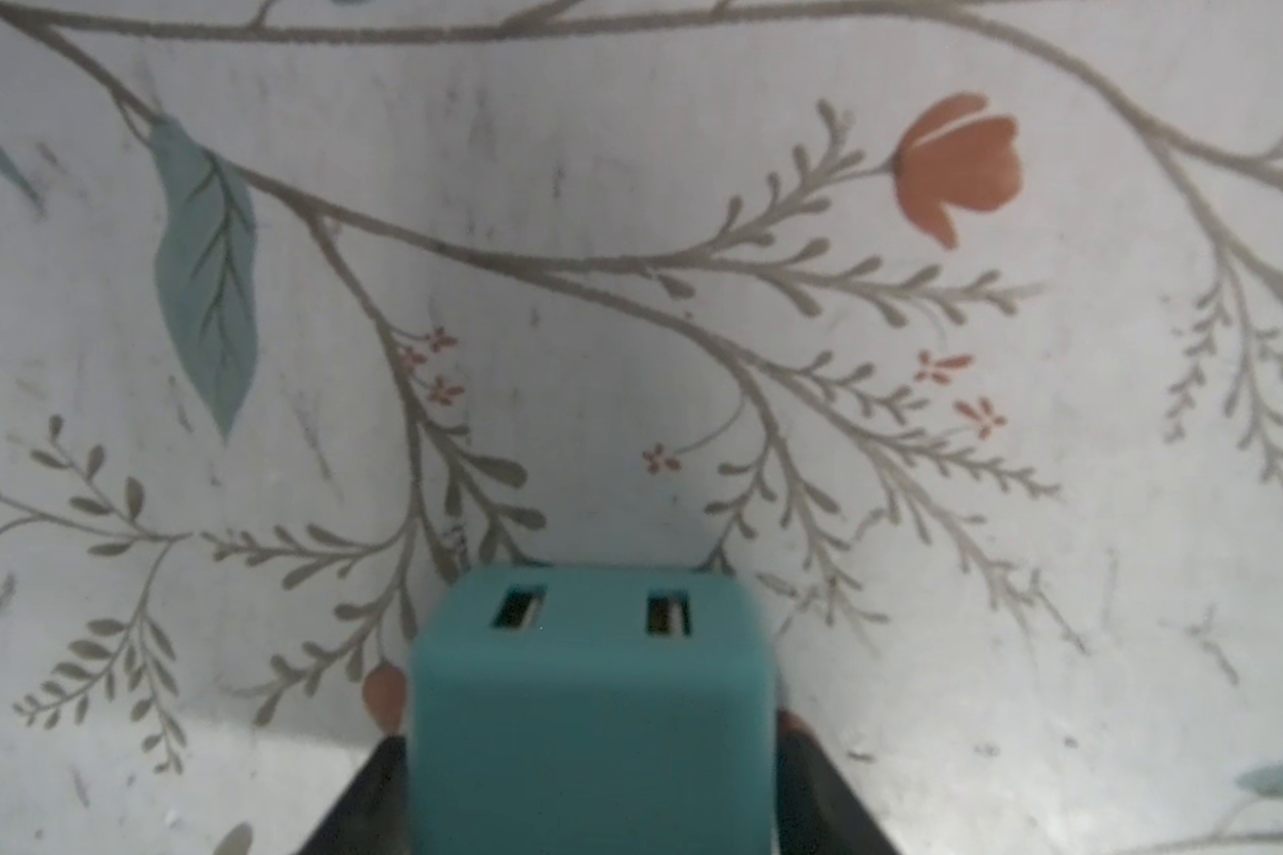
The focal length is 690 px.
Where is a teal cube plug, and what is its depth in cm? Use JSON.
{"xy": [593, 680], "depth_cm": 7.3}
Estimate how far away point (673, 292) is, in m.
0.090
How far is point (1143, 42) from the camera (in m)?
0.080
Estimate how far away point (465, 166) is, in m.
0.090
